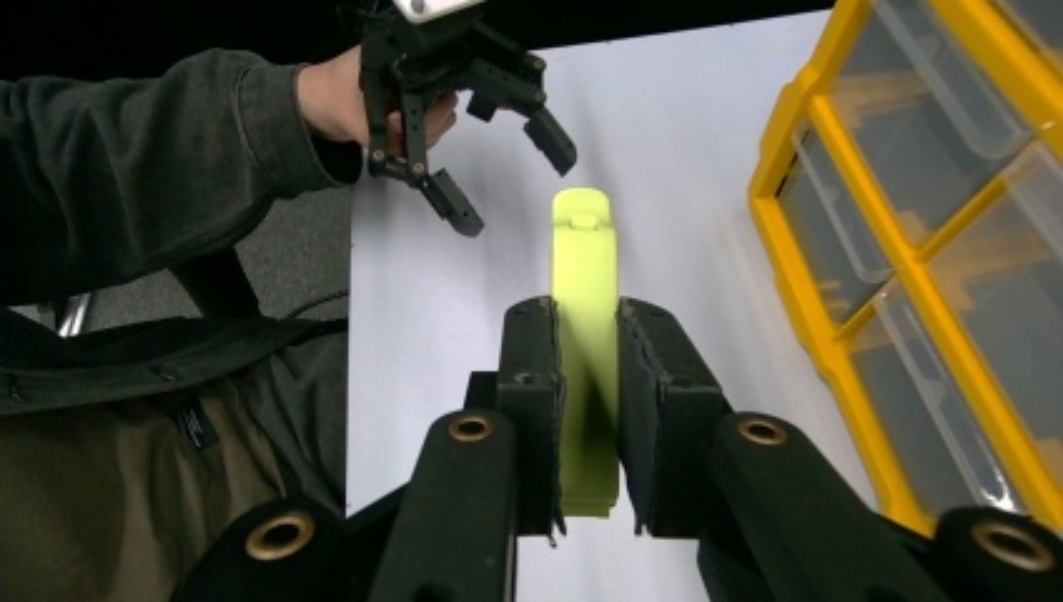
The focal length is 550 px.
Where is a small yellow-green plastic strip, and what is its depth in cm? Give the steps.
Pixel: (585, 292)
Edges: (585, 189), (585, 515)
Span in pixels = 515 - 189 = 326 px
True span: about 5.6 cm
Depth = focal length * true span / span in pixels = 550 * 5.6 / 326 = 9.4 cm
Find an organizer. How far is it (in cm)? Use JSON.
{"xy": [906, 186], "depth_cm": 27.0}
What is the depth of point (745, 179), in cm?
45.2
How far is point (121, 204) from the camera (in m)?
0.375
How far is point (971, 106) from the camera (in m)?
0.217
